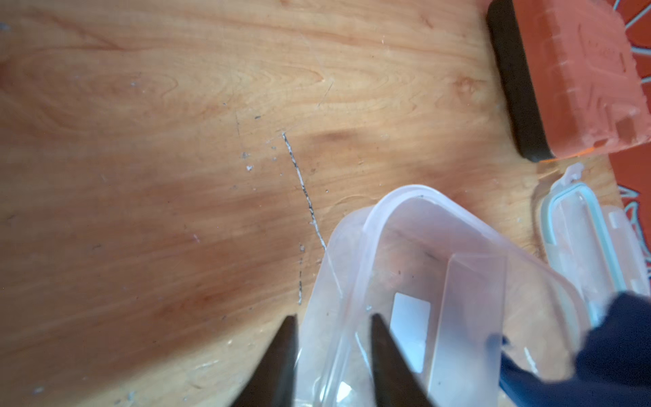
Operator: What is the two-direction offset between the gripper axis and the orange tool case at pixel <570, 70>? (in mm) Format: JSON Use signs: + is right and up.
Robot: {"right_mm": 237, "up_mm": 91}
Operator: What forward distance along the tool axis separates the fingertips from the orange tool case at pixel <570, 70>? (in mm) Format: JSON
Robot: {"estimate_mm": 188}
